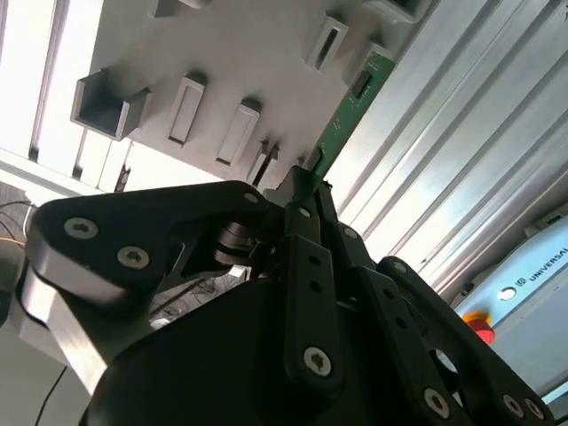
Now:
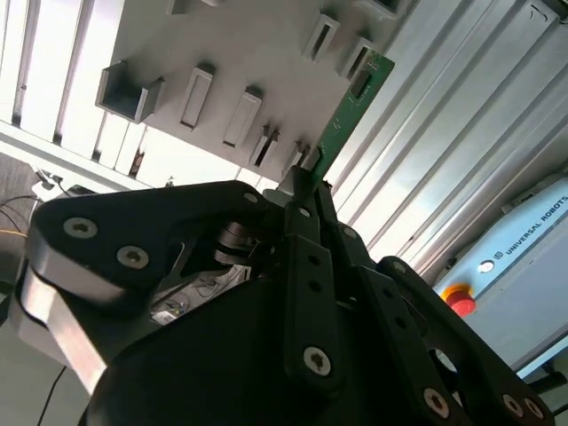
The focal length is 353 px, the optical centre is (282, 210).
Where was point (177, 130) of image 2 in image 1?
[166, 146]
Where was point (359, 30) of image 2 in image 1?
[371, 35]
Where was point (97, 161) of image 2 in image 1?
[78, 178]
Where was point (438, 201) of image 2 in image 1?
[456, 219]
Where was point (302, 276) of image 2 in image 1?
on the gripper
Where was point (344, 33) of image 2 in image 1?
[354, 38]
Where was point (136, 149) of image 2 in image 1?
[121, 166]
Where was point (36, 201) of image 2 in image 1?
[30, 206]
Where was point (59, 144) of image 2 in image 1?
[35, 160]
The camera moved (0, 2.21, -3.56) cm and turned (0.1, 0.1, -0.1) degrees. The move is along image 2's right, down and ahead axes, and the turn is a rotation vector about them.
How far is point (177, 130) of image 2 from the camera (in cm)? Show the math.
Same point in image 1: (166, 146)
Lens distortion: small
With the camera's turn undone = (166, 146) rotated by (-0.1, -0.1, 0.1) degrees = (165, 146)
Parallax in y = 146 − 130 = 16 px
Pixels from centre = 146 − 210 = -64 px
Depth = (focal length × move down − pixels from centre × move ahead) ÷ parallax = (353 × 2.21 − (-64) × (-3.56)) ÷ 16 = (780.13 − 227.84) ÷ 16 = 552.29 ÷ 16 = 34.5 cm
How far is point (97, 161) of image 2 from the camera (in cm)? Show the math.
Same point in image 1: (78, 178)
Lens distortion: small
With the camera's turn undone = (78, 178) rotated by (-0.1, -0.1, 0.1) degrees = (77, 178)
Parallax in x = 77 − 97 = -20 px
Pixels from centre = 77 − 282 = -205 px
Depth = (focal length × move right − pixels from centre × move ahead) ÷ parallax = (353 × 0 − (-205) × (-3.56)) ÷ (-20) = (0 − 729.8) ÷ (-20) = -729.8 ÷ (-20) = 36.5 cm
